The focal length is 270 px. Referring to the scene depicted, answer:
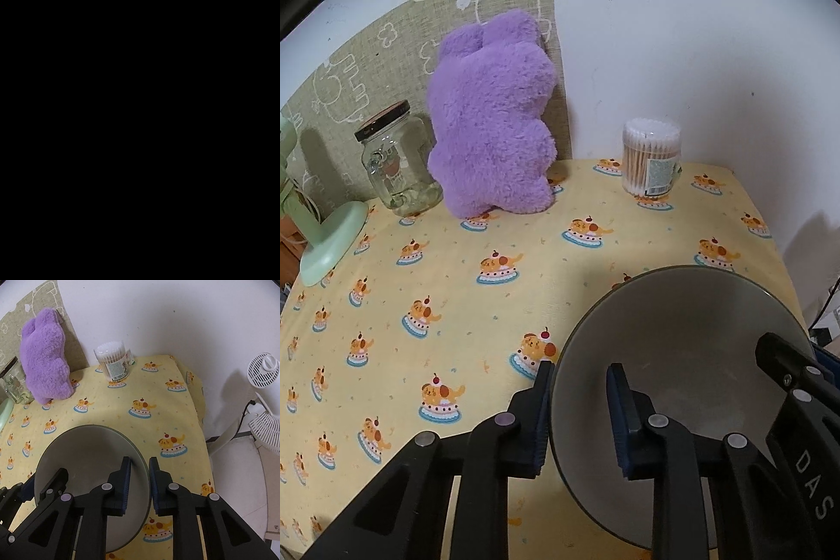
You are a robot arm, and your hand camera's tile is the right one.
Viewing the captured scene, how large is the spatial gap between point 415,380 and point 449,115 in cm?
22.1

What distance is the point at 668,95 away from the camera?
23.0 cm

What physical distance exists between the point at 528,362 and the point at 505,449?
0.106 metres

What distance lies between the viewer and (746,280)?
10.6 cm

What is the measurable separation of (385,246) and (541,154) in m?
0.215

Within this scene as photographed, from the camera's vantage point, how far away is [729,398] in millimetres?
114

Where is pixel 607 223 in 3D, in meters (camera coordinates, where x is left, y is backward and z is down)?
(-0.043, -0.233, -0.052)

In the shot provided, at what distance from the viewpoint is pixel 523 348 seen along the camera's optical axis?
0.578 feet

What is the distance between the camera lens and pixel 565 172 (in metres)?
0.291

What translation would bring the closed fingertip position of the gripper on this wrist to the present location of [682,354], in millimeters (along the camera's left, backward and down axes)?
(-56, 0, -6)

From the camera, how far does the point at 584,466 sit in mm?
85

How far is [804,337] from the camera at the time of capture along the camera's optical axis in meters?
0.083

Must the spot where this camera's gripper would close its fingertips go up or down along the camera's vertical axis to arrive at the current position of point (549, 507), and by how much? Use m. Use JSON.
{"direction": "down", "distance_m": 0.088}

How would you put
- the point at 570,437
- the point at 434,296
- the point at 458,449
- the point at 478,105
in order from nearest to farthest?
the point at 458,449, the point at 570,437, the point at 478,105, the point at 434,296

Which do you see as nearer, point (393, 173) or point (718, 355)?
point (718, 355)

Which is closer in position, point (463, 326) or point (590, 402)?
point (590, 402)

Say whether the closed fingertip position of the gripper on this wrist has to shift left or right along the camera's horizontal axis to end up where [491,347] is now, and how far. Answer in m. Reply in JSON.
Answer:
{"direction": "left", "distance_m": 0.059}

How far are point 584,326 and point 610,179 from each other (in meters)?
0.216

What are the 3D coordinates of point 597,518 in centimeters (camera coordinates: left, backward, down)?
(-1.1, -6.3, 8.1)

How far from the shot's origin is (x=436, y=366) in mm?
176

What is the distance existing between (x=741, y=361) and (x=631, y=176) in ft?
0.654

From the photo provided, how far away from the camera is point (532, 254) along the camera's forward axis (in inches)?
8.79

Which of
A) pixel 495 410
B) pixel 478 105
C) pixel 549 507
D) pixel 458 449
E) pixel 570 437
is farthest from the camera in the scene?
pixel 478 105

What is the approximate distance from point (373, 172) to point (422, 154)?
6.0 cm

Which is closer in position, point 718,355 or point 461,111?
point 718,355

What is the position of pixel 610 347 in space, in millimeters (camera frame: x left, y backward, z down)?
(-23, -117, 31)

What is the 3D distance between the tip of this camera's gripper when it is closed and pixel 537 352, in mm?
53
